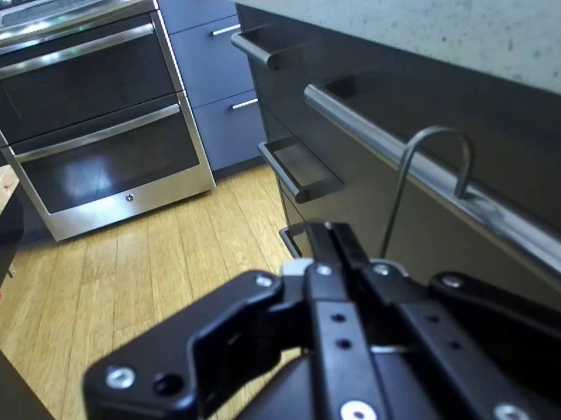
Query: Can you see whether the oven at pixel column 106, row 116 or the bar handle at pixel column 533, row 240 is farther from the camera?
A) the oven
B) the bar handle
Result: A
